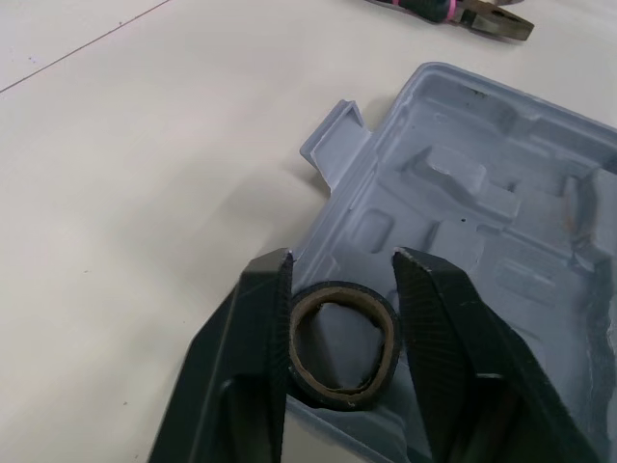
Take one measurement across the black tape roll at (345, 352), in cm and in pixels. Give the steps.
Actual size ≈ 4.2 cm
Endpoints: (345, 282), (345, 410)
Apparent size = 410 - 282 = 128 px
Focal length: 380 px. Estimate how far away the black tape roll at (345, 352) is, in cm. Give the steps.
Depth = focal length × actual size / apparent size = 380 × 4.2 / 128 = 12.5 cm
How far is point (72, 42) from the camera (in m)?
0.236
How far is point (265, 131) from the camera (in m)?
0.201
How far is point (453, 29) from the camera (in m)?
0.280
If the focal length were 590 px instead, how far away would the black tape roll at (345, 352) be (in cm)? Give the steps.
Depth = focal length × actual size / apparent size = 590 × 4.2 / 128 = 19.4 cm
